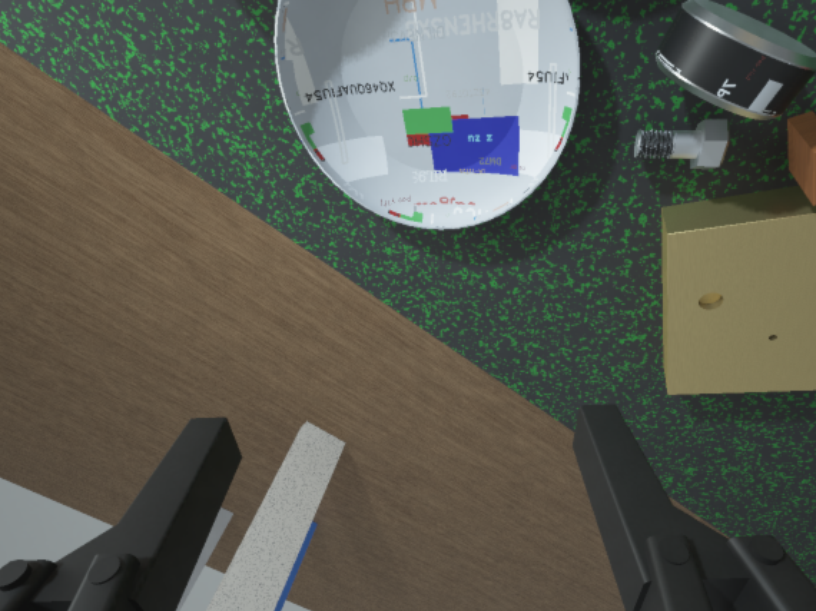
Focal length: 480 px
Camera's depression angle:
47 deg
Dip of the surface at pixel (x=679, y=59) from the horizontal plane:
56 deg
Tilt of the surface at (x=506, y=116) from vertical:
90 deg
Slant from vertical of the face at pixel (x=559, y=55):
58 deg
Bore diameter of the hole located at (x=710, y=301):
2 cm
